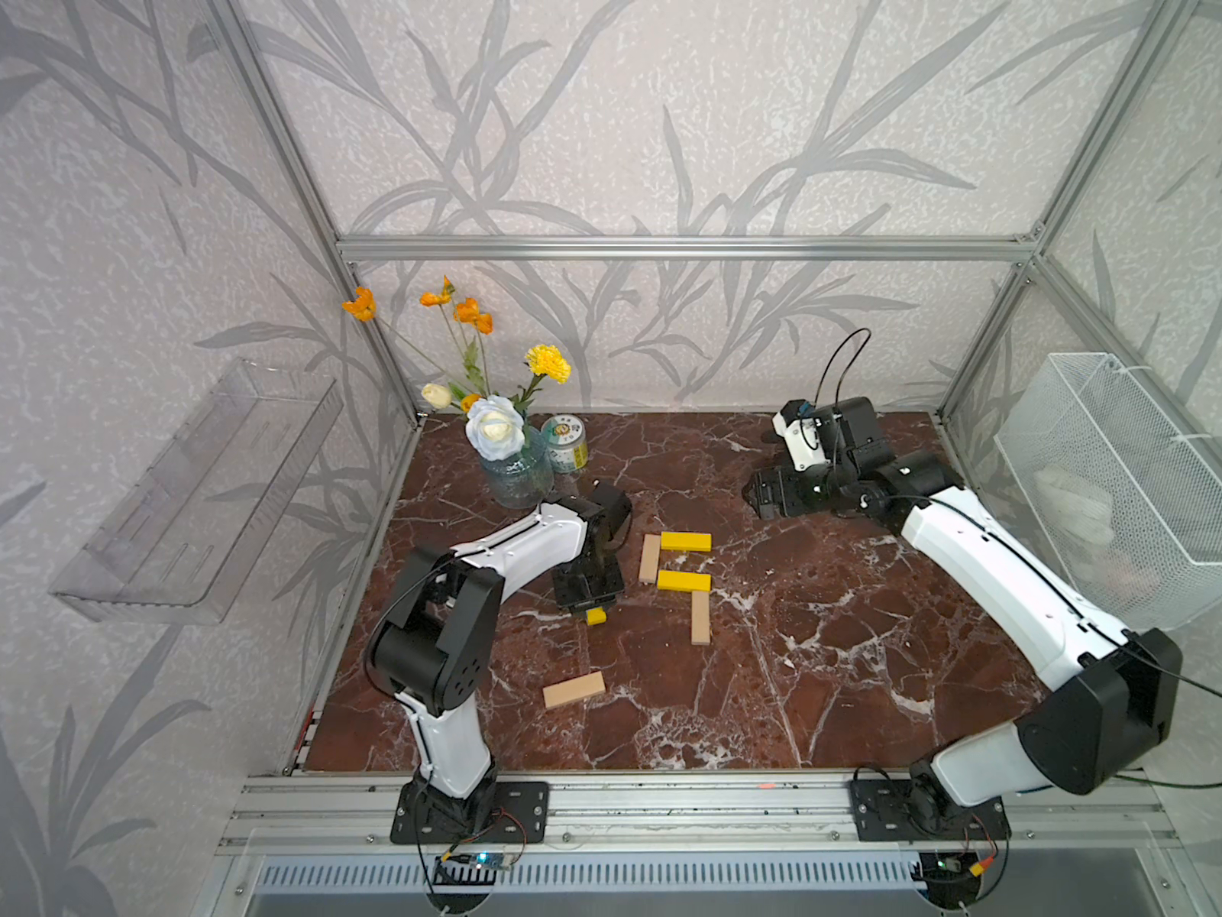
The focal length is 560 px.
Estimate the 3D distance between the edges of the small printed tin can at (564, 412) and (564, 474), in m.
0.123
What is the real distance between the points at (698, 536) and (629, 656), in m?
0.248
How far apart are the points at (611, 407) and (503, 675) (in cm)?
61.2
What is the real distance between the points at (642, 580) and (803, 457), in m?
0.389
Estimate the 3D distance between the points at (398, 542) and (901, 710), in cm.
88.8
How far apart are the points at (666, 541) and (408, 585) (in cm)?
56.6
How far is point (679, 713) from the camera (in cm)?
83.7
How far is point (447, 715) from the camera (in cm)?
52.6
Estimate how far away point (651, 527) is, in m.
1.049
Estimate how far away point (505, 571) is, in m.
0.528
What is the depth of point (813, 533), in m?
1.035
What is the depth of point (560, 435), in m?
1.078
